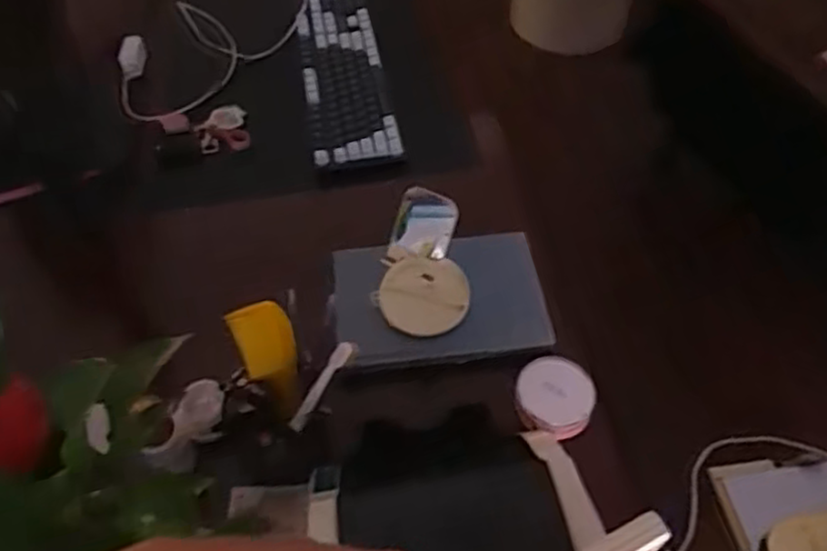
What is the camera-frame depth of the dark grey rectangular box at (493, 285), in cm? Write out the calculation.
Opposite edges: (331, 316), (543, 292)
Physical size across the line of sight: about 23.9 cm
Size in pixels = sqrt((543 - 331)^2 + (316 - 292)^2) = 213 px
Focal length: about 710 px
Depth = focal length * physical size / size in pixels = 710 * 23.9 / 213 = 79.7 cm
